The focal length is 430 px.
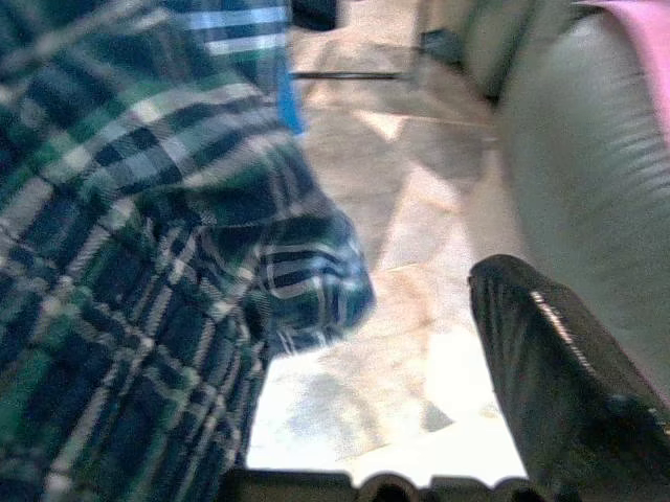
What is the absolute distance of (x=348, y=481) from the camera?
0.056 m

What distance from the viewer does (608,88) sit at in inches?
22.09

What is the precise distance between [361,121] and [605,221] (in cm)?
63.4

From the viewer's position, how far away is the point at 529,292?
0.077 m

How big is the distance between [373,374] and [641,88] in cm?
57.2

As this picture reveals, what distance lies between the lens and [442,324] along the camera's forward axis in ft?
2.653

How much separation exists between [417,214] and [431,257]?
0.343 ft

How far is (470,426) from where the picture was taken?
71.8 cm

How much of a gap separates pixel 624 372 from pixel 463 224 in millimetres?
887

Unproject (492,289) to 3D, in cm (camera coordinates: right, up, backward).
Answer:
(3.2, -0.9, -8.7)

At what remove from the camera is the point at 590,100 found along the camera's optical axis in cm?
58.4

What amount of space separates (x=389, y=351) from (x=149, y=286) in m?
0.707

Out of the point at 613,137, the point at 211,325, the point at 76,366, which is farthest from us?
the point at 613,137

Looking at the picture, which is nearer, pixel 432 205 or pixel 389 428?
pixel 389 428

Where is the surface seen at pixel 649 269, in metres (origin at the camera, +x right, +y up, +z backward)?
(0.367, -0.026, -0.496)

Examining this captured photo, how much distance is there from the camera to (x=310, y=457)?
0.677 metres

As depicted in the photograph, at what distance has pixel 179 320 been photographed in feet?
0.367

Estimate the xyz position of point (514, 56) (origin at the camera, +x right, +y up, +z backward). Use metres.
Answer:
(0.365, 0.390, -0.865)

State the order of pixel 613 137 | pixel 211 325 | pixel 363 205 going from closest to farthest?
pixel 211 325, pixel 613 137, pixel 363 205

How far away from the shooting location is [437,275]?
857 mm

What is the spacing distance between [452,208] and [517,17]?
40.0 cm

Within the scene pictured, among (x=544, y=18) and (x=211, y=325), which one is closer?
(x=211, y=325)

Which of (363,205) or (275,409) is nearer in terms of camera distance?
(275,409)
